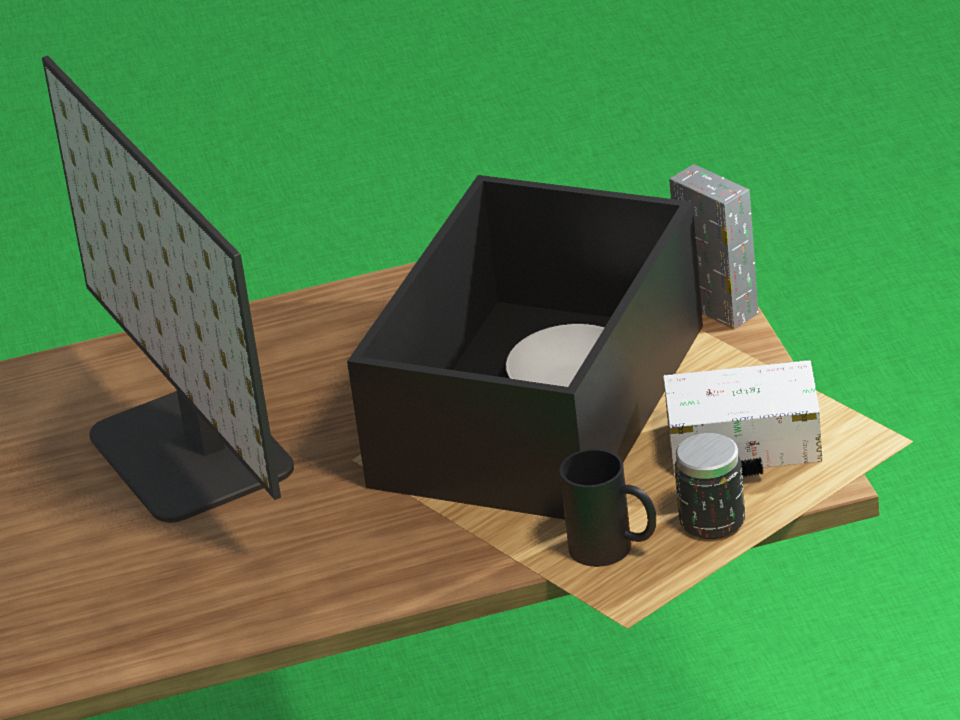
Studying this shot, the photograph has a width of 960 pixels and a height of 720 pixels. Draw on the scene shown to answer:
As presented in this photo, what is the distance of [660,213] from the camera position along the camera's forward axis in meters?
4.240

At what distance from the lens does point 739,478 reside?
397.0 cm

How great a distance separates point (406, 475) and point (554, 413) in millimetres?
216

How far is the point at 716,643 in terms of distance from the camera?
497.9cm

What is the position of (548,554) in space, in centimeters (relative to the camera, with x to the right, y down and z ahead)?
(7.3, 20.6, 400.5)

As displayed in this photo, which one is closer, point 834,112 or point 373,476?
point 373,476

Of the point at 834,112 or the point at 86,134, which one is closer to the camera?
the point at 86,134

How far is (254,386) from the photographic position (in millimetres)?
3904

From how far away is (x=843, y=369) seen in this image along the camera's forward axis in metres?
5.459

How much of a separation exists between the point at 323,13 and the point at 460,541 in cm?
257.4

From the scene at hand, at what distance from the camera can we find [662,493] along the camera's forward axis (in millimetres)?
4072

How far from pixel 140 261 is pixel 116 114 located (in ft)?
7.170

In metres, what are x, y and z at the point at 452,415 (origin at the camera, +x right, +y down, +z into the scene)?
(-0.029, 0.059, 4.026)

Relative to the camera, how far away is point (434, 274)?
4.209 meters

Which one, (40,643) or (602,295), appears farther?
(602,295)

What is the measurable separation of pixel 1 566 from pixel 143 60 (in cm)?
243.4

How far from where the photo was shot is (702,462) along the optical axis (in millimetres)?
3950
